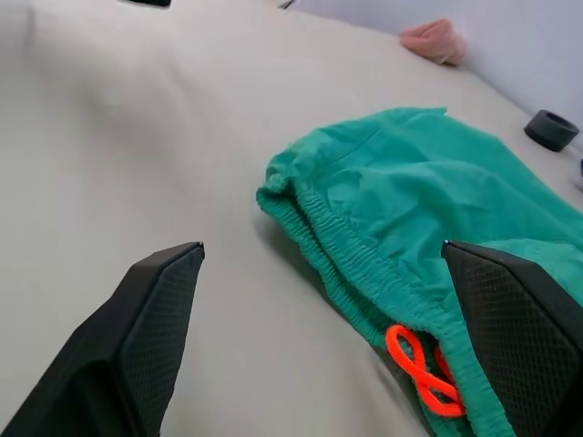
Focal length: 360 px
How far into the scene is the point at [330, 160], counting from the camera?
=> around 22.8 centimeters
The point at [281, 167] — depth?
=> around 20.6 centimeters
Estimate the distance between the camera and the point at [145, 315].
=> around 6.5 centimeters
